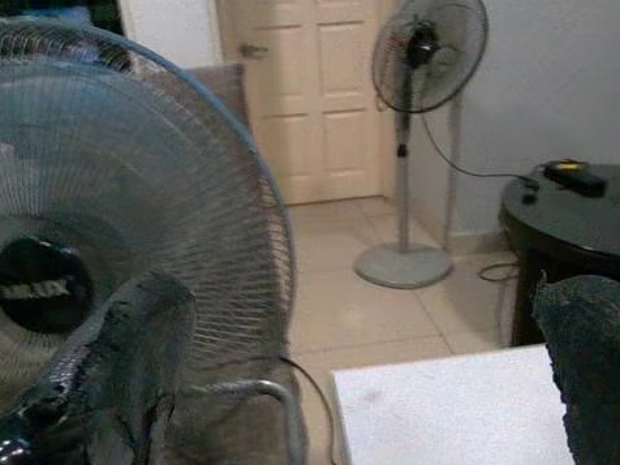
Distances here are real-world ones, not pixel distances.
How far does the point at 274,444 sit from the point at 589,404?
0.612 meters

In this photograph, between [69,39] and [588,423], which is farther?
[69,39]

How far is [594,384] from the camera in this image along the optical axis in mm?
78

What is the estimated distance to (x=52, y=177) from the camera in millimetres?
427

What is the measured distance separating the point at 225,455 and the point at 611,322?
626 mm

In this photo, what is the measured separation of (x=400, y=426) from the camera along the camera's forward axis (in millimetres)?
336

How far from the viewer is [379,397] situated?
0.359 meters

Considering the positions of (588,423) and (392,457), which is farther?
(392,457)

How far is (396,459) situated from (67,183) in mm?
323

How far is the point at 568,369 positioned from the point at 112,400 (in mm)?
71

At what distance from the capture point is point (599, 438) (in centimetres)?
7.8

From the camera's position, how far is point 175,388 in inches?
3.47

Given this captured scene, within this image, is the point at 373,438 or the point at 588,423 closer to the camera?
the point at 588,423

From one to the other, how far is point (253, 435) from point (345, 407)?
0.335m

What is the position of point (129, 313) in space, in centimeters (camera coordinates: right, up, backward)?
(-2.7, -1.2, -7.9)

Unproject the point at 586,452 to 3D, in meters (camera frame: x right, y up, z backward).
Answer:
(0.044, -0.035, -0.082)

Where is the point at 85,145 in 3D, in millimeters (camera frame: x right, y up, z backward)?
(-176, 68, -425)

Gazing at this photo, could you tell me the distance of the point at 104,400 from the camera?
0.216 feet

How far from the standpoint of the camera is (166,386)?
0.273 ft

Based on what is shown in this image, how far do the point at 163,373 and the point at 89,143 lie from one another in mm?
385

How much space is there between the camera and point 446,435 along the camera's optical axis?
32.4 centimetres
